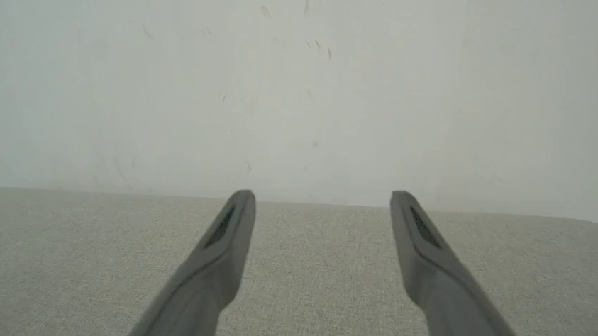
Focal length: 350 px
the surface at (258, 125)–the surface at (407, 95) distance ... 254 millimetres.
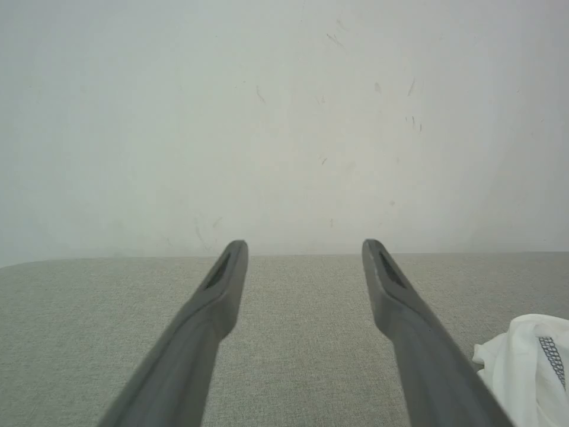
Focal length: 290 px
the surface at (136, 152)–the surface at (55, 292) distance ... 276 millimetres.
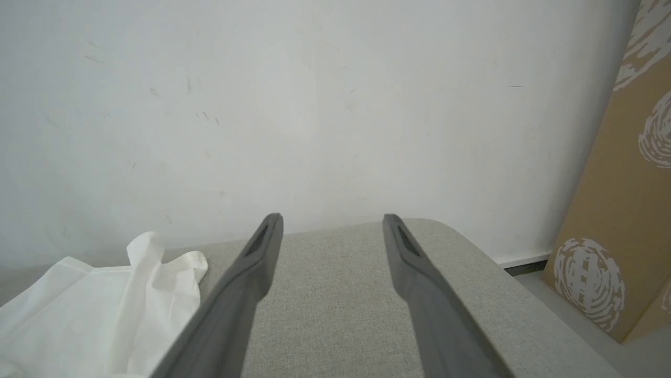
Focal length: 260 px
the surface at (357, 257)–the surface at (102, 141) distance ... 528 millimetres.
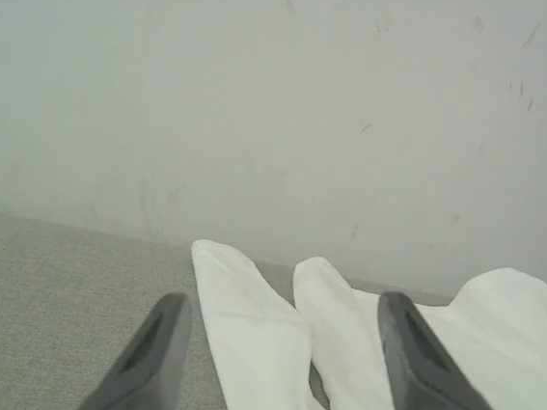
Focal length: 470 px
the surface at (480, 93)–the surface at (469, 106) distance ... 20 millimetres.
